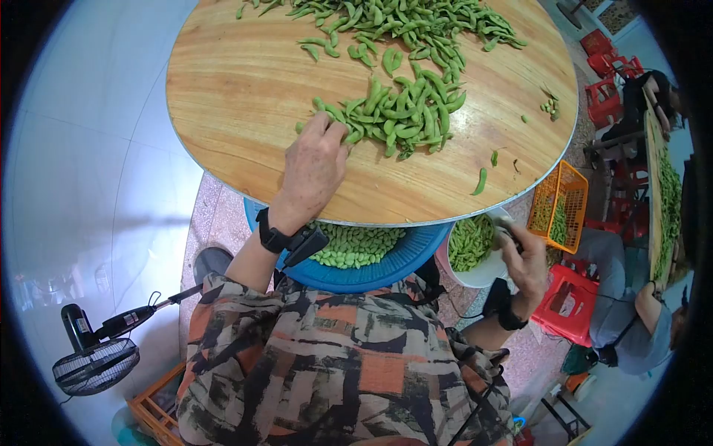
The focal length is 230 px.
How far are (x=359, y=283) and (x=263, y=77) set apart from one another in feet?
1.34

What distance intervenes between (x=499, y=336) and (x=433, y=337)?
0.470 ft

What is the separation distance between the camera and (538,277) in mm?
231

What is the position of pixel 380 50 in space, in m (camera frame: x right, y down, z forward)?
(0.049, -0.289, 0.327)

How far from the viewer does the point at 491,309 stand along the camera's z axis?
0.32 meters

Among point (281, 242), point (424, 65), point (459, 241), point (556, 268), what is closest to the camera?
point (281, 242)

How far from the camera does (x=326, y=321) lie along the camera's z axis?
280 mm

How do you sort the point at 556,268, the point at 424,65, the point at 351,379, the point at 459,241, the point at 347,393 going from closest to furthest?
the point at 347,393, the point at 351,379, the point at 424,65, the point at 459,241, the point at 556,268

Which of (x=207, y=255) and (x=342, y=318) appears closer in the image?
(x=342, y=318)

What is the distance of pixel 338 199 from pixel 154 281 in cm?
140.7

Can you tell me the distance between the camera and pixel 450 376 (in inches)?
8.35

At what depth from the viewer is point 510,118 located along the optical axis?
312 mm

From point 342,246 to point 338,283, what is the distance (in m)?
0.09

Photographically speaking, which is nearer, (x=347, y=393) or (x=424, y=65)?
(x=347, y=393)

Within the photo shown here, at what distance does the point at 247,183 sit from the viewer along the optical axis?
34.7 centimetres

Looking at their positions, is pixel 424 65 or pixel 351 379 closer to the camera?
pixel 351 379

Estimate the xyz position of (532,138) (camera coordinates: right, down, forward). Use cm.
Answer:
(33.4, -13.9, 31.0)

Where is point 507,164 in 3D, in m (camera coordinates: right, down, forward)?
(0.263, -0.084, 0.317)

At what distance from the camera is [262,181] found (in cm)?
34.4

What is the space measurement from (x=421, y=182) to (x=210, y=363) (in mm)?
373

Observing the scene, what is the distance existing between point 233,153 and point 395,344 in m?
0.39

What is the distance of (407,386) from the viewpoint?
198 mm

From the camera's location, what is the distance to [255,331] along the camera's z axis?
0.28 metres
